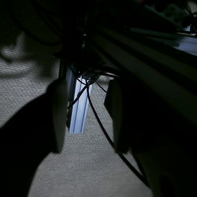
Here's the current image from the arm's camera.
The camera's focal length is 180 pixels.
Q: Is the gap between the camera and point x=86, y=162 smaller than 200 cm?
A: Yes
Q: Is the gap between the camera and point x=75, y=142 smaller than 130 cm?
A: Yes
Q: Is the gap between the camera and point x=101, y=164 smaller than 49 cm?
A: No
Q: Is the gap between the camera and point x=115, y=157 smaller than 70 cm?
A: No
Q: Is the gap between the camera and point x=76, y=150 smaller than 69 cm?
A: No
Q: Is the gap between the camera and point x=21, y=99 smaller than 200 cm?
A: Yes
